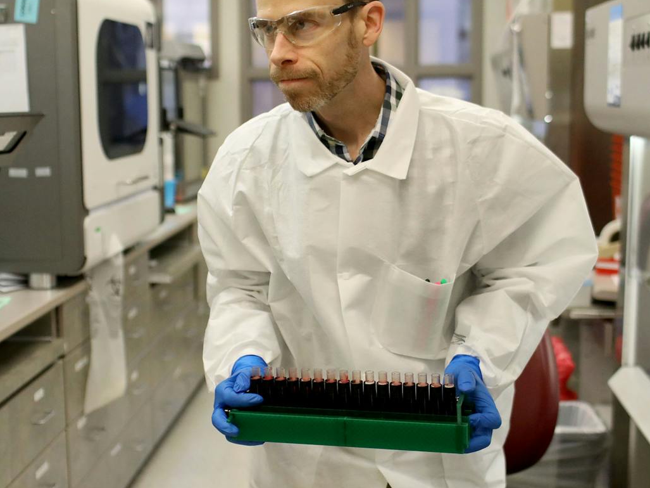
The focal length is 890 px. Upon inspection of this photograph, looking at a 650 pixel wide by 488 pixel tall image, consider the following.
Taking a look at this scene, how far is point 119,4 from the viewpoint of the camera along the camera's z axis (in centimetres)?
272

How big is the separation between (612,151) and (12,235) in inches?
82.0

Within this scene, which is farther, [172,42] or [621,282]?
[172,42]

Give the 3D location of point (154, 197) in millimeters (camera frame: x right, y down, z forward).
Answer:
(-597, -163, 3128)

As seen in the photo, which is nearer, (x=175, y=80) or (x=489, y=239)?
(x=489, y=239)

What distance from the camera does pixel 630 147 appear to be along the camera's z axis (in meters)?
2.09

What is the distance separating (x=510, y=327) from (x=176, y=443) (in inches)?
90.7

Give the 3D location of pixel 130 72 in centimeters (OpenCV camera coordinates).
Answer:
(-62, -55, 285)

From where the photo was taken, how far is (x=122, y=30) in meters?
2.75

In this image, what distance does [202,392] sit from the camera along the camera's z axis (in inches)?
161

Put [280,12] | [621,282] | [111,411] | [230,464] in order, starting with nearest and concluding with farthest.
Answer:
[280,12]
[621,282]
[111,411]
[230,464]

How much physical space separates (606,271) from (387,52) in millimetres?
2827

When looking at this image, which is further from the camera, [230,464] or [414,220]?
[230,464]

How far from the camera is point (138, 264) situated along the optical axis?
10.00 ft

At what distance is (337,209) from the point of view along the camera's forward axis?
1.46 metres

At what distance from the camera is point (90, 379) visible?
2526 millimetres

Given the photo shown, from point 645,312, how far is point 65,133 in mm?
1544

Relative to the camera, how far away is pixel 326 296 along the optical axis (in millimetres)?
1473

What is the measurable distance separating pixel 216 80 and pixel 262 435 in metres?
3.97

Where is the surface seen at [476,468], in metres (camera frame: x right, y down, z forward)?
(0.25, 0.37, 1.49)

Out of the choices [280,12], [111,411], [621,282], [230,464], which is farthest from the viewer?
[230,464]

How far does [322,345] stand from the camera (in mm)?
1546

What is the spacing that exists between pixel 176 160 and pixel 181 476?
1521mm
